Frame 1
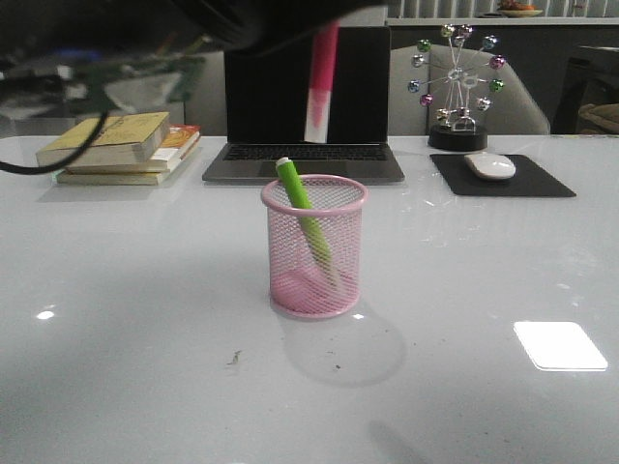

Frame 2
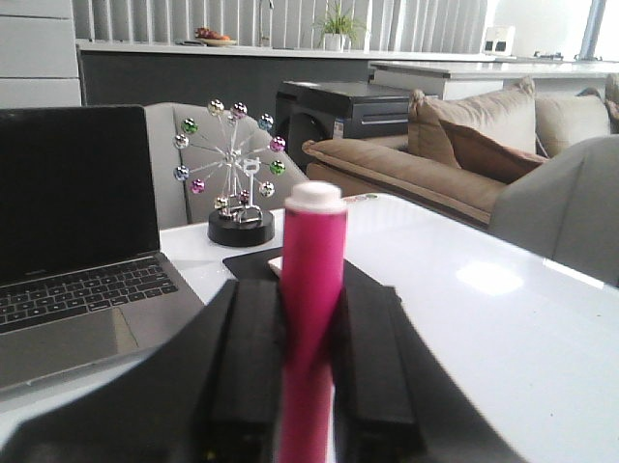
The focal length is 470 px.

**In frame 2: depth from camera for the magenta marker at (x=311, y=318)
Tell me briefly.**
4.2 inches.

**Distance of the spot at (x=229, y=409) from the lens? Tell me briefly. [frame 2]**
About 2.9 inches from the camera.

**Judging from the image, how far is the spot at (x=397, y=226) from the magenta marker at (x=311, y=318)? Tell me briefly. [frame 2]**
Just about 29.0 inches.

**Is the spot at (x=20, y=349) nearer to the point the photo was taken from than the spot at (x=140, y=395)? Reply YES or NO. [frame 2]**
NO.

